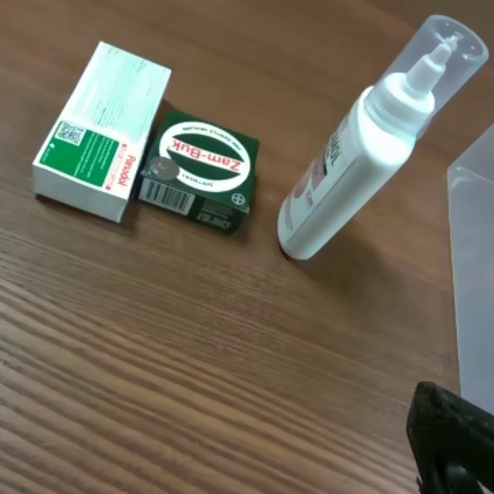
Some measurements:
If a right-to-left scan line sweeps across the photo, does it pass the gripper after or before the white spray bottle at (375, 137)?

after

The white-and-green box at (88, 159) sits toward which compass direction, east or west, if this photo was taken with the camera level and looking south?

east

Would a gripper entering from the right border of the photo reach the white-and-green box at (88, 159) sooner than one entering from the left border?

no

